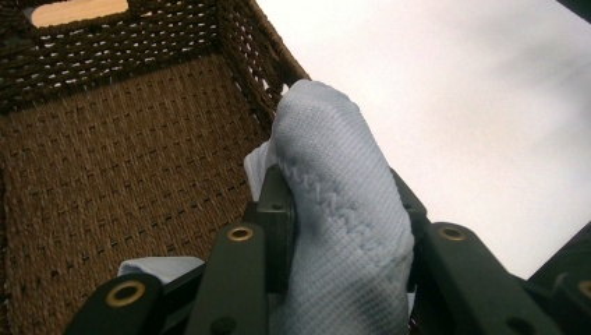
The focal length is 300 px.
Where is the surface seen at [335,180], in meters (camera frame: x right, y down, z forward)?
(0.010, 0.003, 0.078)

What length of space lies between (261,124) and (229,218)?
0.11 metres

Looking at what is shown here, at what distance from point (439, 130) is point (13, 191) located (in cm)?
44.0

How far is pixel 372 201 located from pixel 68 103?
1.160 feet

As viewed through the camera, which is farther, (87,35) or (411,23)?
(411,23)

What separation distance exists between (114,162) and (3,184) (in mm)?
90

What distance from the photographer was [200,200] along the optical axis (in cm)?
28.2

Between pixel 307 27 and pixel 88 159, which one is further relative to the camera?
pixel 307 27

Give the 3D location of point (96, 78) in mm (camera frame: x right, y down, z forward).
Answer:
(-217, -97, 327)

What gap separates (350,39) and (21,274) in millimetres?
437

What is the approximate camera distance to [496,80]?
1.398 ft

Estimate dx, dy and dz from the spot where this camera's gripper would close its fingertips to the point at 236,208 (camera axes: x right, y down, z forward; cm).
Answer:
(-6.5, 3.1, 16.9)

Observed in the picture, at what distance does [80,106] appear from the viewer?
0.31 metres

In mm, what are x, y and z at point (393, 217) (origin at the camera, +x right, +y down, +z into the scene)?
(24, 12, 74)

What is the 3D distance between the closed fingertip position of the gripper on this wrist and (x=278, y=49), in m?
0.17

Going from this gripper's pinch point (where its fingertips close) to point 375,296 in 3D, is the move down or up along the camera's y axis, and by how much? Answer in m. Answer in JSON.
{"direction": "down", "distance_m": 0.022}

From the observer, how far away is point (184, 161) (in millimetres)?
298

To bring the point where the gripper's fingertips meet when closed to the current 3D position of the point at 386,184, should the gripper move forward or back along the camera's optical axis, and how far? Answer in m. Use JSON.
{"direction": "back", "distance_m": 0.035}

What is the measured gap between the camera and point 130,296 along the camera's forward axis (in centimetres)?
5.9

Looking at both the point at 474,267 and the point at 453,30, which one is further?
the point at 453,30

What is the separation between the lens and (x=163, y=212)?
27.2 cm

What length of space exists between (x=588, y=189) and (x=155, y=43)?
0.53 m

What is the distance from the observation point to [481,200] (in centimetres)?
32.7

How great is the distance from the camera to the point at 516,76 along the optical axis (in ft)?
1.43

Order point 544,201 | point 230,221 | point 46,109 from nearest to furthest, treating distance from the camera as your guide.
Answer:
point 230,221 < point 46,109 < point 544,201

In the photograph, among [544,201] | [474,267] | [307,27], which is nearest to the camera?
[474,267]

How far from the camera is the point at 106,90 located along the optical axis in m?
0.32
